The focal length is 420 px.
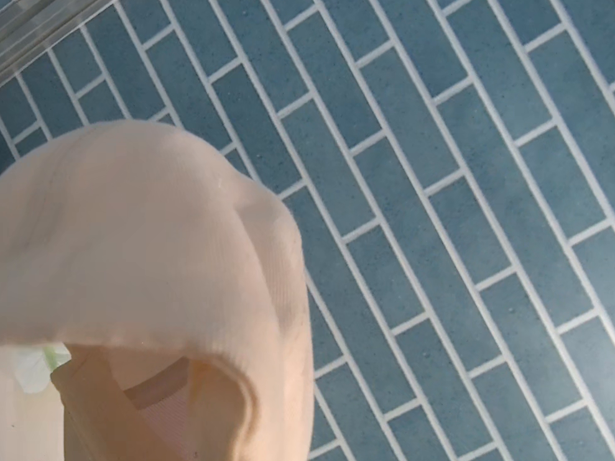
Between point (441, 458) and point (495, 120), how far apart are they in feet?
0.949

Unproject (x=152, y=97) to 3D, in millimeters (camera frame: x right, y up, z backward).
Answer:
(-153, 118, -399)

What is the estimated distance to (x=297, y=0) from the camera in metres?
0.414

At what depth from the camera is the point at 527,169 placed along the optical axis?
416 mm

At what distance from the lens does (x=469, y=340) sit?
403 millimetres

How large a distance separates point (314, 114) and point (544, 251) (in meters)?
0.233

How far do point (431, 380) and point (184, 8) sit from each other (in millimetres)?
400

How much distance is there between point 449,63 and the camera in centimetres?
41.9

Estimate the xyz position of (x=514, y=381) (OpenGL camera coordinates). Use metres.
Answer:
(0.181, -0.130, -0.403)

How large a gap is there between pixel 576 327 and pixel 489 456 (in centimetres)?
13.2

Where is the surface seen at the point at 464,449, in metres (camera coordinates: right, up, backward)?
(0.141, -0.191, -0.396)

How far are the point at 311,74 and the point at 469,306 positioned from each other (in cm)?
24.5

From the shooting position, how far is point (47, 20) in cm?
38.2

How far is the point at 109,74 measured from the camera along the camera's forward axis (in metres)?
0.397

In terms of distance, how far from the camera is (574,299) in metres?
0.410

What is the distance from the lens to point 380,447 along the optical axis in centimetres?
39.1

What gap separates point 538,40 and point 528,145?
0.084 meters

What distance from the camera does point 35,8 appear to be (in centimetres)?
37.6
